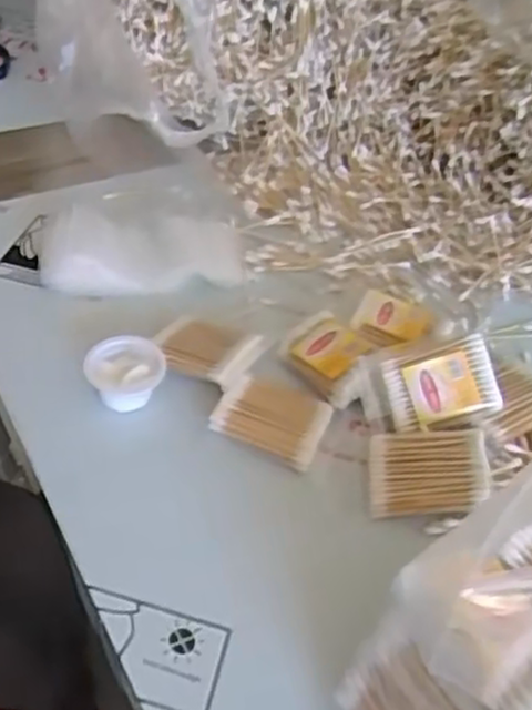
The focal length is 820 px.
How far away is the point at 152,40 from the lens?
0.758 meters

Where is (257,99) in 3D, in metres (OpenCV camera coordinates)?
(-0.008, -0.244, 0.762)

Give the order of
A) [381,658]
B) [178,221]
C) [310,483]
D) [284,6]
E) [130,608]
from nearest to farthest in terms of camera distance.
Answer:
[381,658]
[130,608]
[310,483]
[178,221]
[284,6]

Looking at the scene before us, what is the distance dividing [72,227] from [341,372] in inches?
9.46

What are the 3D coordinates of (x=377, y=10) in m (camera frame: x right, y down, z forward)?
(0.111, -0.340, 0.784)

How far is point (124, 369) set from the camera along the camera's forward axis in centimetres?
55.8

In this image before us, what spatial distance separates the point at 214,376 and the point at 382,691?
0.225 metres

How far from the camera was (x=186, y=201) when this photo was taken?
2.383 ft

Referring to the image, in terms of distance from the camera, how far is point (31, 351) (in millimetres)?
606

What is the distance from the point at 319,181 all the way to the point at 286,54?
0.412 feet

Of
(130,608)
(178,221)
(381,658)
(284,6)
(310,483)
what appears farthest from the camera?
(284,6)

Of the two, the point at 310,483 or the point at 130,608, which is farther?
the point at 310,483

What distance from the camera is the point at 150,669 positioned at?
0.447 m

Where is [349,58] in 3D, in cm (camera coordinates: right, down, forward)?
(8.4, -29.6, 79.6)

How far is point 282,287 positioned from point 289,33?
0.273 meters

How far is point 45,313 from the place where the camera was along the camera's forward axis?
630mm

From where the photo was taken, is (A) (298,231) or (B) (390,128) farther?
(B) (390,128)

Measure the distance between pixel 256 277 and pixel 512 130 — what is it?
270 mm

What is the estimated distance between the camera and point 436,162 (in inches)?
30.20

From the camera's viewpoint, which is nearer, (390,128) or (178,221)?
(178,221)

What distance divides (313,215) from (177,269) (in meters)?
0.153

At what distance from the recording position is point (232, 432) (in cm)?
55.0

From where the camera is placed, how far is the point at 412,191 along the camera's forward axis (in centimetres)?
76.3
